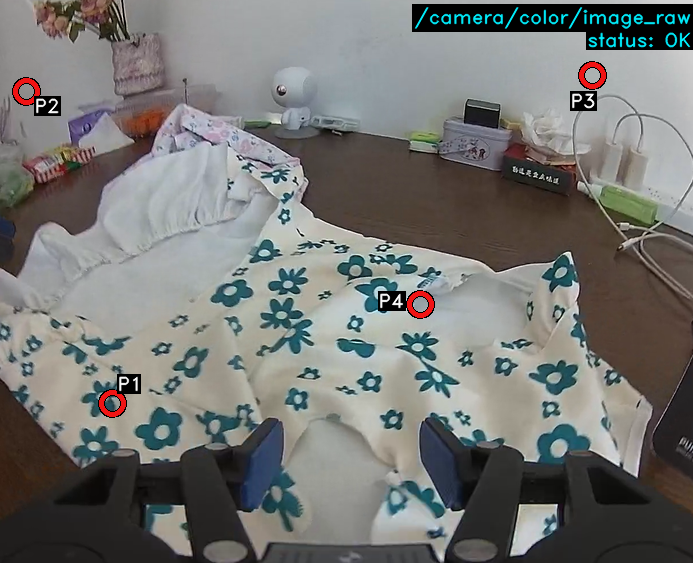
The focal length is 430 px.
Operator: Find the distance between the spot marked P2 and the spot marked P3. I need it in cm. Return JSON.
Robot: {"estimate_cm": 217.7}
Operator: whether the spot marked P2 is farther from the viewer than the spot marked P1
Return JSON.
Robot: {"estimate": true}
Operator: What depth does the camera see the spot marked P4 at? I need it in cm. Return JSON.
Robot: {"estimate_cm": 32.6}
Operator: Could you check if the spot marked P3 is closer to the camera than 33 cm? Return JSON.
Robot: {"estimate": false}
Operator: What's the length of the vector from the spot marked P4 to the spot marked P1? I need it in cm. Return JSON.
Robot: {"estimate_cm": 23.5}
